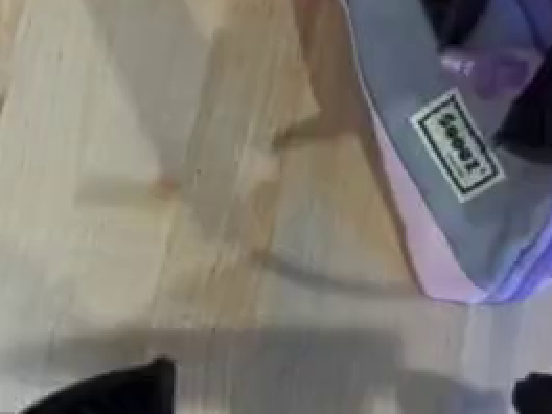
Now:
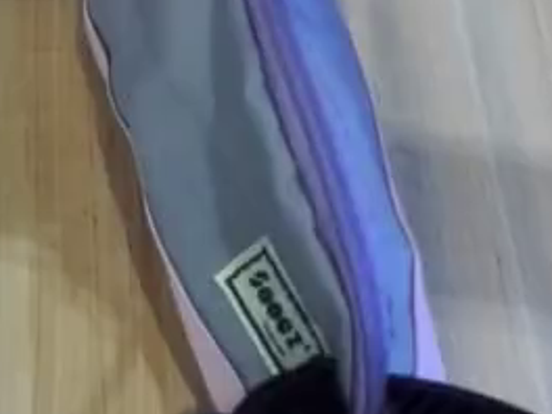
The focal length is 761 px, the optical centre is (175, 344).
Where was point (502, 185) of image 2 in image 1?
out of view
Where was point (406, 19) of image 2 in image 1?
out of view
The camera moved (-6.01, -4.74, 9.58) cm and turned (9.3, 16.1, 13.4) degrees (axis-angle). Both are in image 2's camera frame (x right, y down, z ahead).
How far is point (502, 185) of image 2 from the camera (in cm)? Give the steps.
Match in image 1: out of view, so can't triangulate
Depth by eye ≈ 31.3 cm
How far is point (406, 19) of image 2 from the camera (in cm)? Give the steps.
Match in image 1: out of view, so can't triangulate
Depth by eye ≈ 32.9 cm
